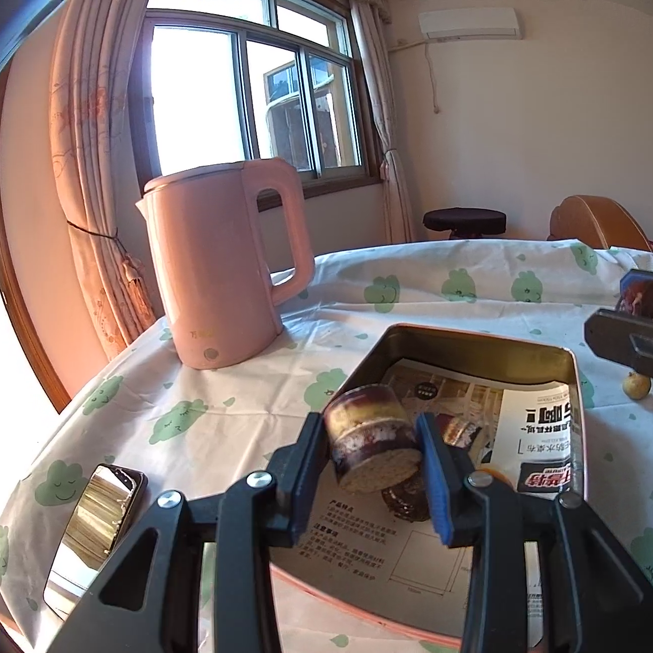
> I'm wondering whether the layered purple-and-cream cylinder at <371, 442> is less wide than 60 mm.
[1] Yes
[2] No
[1]
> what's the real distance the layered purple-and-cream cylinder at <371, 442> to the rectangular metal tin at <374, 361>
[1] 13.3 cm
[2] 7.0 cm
[1]
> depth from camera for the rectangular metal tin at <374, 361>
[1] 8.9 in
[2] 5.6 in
[1]
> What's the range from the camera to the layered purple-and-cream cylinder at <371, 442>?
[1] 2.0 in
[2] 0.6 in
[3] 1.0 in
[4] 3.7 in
[4]
